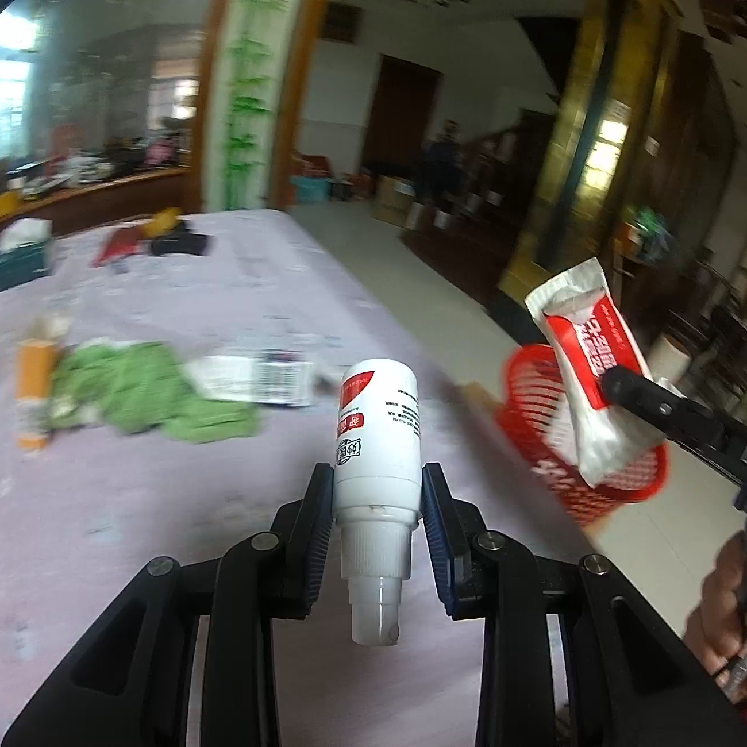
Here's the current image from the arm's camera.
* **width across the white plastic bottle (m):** 0.026
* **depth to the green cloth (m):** 0.196
